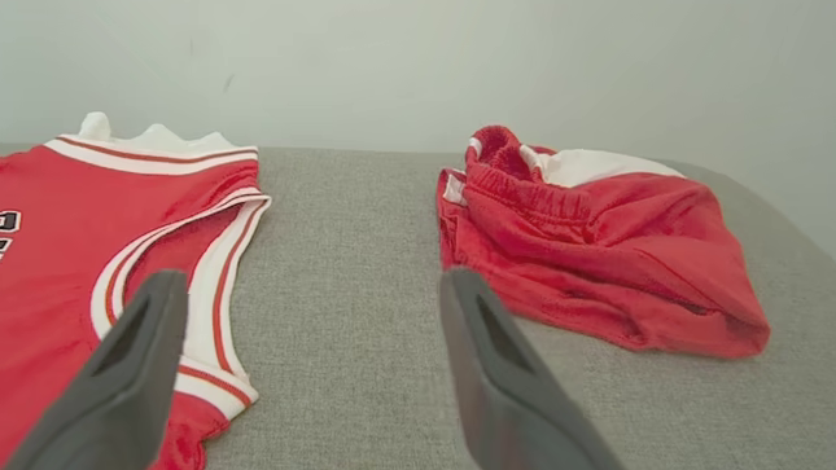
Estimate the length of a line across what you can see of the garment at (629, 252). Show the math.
True size: about 16.2 cm
Edge pixels: (437, 204), (749, 282)
Size in pixels = sqrt((749 - 437)^2 + (282 - 204)^2) = 322 px
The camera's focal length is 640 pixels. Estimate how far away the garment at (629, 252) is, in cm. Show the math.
Depth = focal length * true size / size in pixels = 640 * 16.2 / 322 = 32.2 cm
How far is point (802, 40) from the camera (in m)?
0.572
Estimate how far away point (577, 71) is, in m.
0.596
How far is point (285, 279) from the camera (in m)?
0.322
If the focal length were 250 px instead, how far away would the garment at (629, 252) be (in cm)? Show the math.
Depth = focal length * true size / size in pixels = 250 * 16.2 / 322 = 12.6 cm
